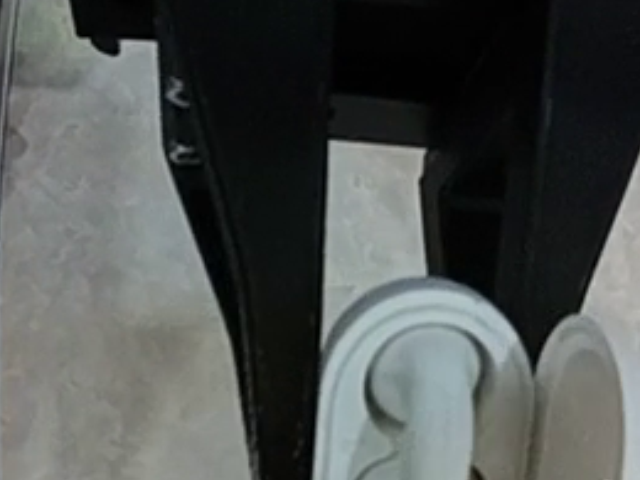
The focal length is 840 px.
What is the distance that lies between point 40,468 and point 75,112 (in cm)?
17.1

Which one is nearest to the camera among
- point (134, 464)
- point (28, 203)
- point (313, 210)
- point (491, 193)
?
point (313, 210)

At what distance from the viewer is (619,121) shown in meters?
0.103

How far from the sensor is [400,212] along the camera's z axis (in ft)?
1.353

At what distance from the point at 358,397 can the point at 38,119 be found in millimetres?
342

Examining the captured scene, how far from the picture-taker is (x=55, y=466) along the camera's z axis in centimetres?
32.4

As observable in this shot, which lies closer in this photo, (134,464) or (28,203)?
(134,464)

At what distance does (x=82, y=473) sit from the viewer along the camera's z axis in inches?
12.83

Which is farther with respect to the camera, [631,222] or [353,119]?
[631,222]

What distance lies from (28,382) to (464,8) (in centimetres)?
27.9

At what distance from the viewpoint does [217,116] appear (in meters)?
0.095

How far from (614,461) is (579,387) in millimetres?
10

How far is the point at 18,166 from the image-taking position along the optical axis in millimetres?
376

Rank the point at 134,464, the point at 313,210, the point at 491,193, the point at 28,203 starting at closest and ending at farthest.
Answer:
the point at 313,210, the point at 491,193, the point at 134,464, the point at 28,203

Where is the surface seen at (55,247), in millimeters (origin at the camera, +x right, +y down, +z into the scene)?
(-118, 3, 364)

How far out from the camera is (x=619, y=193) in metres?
0.103

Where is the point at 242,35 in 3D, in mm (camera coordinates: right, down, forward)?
(-9, -24, 96)

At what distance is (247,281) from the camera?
3.83 inches

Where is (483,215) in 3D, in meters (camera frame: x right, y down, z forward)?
(0.028, -0.004, 0.141)

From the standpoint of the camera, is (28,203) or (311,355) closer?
(311,355)

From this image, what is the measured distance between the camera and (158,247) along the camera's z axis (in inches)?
14.82

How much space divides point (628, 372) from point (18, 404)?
30.3 cm
